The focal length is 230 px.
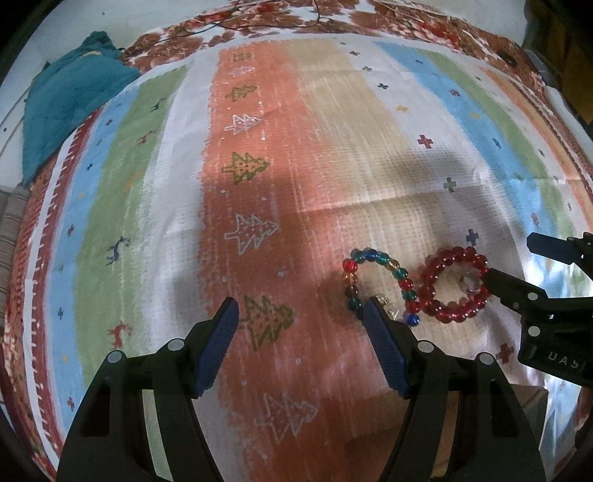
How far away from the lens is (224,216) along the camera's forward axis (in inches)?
7.03

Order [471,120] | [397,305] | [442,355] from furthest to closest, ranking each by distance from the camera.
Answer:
1. [471,120]
2. [397,305]
3. [442,355]

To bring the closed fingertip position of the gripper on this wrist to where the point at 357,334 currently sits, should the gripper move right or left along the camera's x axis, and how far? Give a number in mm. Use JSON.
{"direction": "right", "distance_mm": 39}

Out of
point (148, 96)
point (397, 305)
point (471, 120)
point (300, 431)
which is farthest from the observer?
point (148, 96)

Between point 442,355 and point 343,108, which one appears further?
point 343,108

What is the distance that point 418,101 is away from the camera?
0.768 feet

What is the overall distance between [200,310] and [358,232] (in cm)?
13.3

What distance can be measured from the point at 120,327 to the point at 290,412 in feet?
0.522

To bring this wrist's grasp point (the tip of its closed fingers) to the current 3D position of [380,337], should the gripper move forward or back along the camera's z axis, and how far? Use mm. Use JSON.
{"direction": "back", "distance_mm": 43}

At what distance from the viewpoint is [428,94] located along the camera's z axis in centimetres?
24.3

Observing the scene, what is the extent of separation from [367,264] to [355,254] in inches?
0.43

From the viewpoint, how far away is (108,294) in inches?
6.15

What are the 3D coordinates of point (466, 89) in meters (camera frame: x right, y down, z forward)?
(0.311, -0.292, 0.264)

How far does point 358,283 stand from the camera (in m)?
0.159

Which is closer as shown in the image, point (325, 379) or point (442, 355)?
point (442, 355)

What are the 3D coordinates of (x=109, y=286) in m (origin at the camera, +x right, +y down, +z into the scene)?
(-0.183, 0.040, 0.159)

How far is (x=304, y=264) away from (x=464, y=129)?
27.8 cm

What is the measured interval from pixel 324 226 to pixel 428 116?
211 millimetres

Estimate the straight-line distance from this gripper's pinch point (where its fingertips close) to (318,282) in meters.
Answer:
0.033

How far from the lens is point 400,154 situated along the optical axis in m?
0.200

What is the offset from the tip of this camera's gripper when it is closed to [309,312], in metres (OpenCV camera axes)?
(0.007, 0.011, 0.021)

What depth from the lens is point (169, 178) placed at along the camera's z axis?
0.197m

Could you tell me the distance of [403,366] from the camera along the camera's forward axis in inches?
2.58

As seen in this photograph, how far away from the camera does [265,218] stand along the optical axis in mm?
178

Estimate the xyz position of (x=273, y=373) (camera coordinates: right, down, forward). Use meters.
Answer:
(-0.018, 0.086, 0.134)

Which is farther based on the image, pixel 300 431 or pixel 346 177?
pixel 346 177

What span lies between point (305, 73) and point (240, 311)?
311mm
